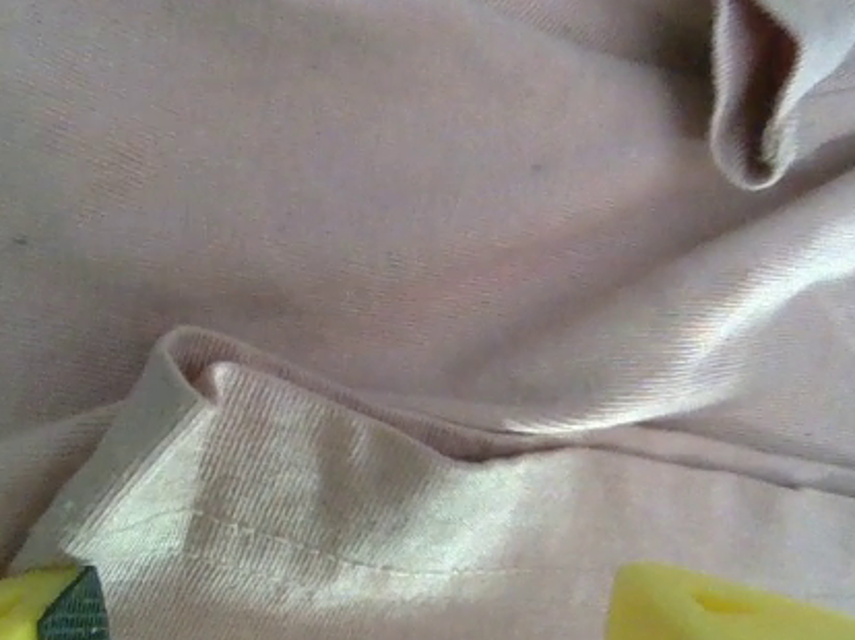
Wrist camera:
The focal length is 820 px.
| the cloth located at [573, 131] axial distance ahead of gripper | 2 in. |
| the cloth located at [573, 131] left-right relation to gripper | Right. |
